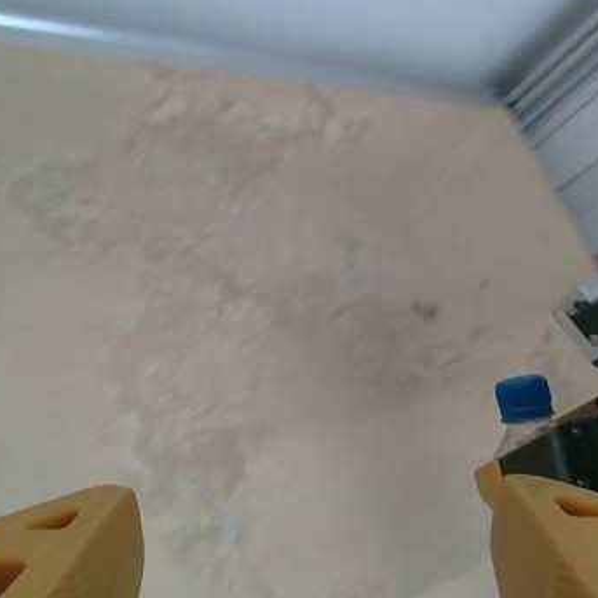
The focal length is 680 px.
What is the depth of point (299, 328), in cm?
53.7
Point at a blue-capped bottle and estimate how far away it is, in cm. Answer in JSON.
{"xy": [523, 396], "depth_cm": 38.2}
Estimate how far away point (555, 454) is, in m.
0.335
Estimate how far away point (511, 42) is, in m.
0.939
